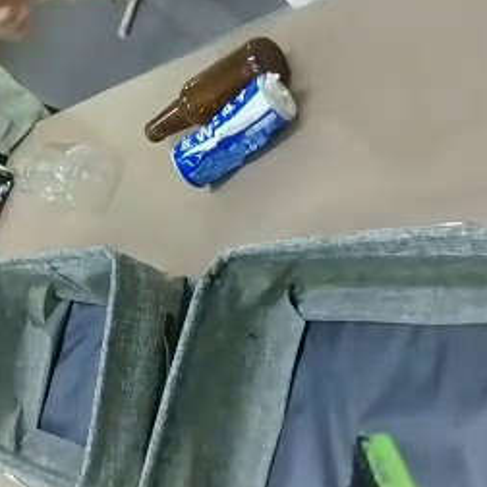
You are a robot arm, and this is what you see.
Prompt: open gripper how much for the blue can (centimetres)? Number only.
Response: 5.1

